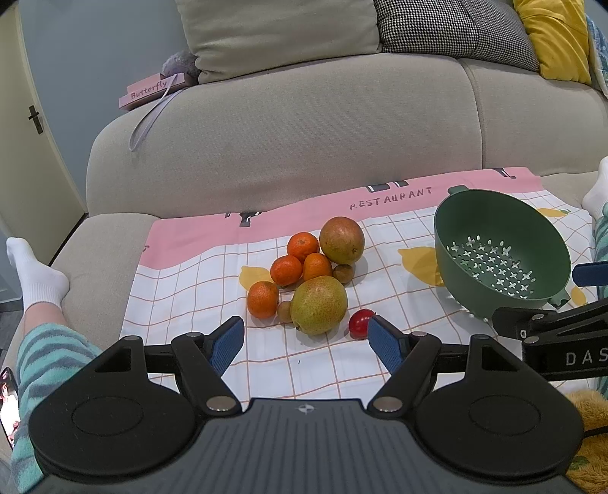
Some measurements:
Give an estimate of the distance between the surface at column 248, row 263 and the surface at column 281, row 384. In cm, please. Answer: 20.5 centimeters.
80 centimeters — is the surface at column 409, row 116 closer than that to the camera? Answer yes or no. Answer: Yes.
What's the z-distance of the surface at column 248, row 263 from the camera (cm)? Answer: 43.5 centimeters.
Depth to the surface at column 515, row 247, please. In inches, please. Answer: 13.5 inches.
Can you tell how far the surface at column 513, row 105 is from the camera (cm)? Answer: 48.8 centimeters.
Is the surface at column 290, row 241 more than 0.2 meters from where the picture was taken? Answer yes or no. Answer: Yes.
